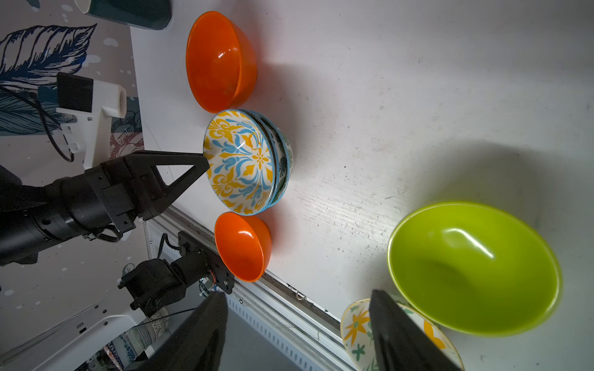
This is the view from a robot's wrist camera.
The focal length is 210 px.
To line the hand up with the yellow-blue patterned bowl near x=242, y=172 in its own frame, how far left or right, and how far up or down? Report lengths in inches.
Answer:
Left by 3.1 inches and down by 1.1 inches
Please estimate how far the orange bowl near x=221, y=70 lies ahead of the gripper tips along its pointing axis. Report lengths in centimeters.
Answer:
About 28.2 centimeters
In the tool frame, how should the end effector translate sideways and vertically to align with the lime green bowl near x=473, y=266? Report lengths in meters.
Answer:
Right by 0.169 meters and down by 0.069 meters
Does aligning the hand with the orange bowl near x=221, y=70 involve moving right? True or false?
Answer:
False
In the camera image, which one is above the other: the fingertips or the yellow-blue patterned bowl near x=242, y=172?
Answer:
The yellow-blue patterned bowl near x=242, y=172
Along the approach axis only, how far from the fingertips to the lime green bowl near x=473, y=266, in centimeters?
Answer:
About 8.6 centimeters
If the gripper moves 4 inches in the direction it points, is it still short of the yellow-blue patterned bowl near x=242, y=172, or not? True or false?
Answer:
True
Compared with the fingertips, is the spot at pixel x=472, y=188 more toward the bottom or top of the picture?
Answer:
Top
